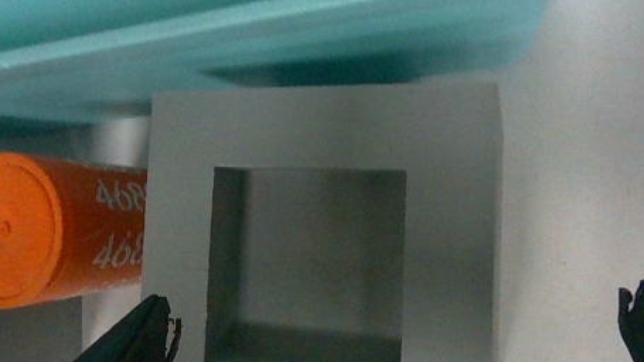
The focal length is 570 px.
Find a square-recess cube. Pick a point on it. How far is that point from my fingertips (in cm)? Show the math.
Where the fingertips would meet: pixel (373, 300), depth ≈ 10.0 cm
Square-recess cube: pixel (456, 195), depth ≈ 12.8 cm
Forward = object depth − fingertip depth = 12.8 − 10.0 = 2.8 cm
Right of the fingertips ≈ 2.1 cm
Down from the fingertips ≈ -1.7 cm
Straight-line distance = √(forward² + right² + down²) = √(2.8² + 2.1² + (-1.7)²) = 3.9 cm
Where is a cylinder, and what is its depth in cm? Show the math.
Position in the image: (19, 231)
Edge pixels: (40, 303), (46, 159)
Size in pixels = √((46 − 40)² + (303 − 159)²) = 144 px
Physical size ≈ 4.3 cm
Distance from the camera = focal length × physical size / size in pixels = 570 × 4.3 / 144 = 17.0 cm
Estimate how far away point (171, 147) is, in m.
0.153
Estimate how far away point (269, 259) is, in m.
0.153
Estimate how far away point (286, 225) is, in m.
0.152
